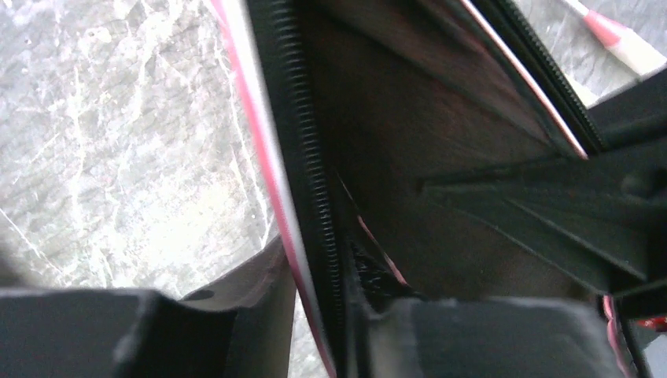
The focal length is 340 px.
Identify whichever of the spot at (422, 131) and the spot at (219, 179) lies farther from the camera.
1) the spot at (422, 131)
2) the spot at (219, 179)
2)
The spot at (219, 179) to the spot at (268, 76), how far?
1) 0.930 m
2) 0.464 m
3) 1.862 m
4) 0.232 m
4)
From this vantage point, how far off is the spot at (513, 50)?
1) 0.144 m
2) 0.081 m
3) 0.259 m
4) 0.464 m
2)
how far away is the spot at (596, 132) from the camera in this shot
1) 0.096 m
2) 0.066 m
1)
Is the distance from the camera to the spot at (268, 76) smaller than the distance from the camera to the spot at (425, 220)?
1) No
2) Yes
2)
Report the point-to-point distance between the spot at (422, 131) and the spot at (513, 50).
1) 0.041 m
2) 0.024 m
1)
